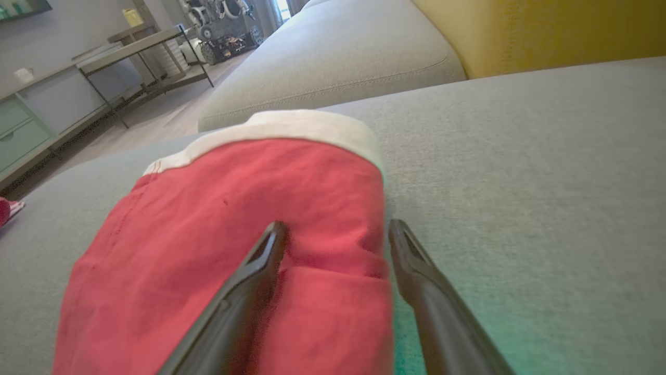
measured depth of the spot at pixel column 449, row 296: 68 mm
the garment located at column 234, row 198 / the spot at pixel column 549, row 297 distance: 133 mm
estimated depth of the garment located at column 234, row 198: 107 mm
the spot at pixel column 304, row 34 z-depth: 686 mm
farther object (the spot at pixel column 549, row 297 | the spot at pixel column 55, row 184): The spot at pixel column 55, row 184
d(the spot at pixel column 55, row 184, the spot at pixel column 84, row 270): 390 mm
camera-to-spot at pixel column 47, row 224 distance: 265 mm
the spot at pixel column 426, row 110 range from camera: 228 mm
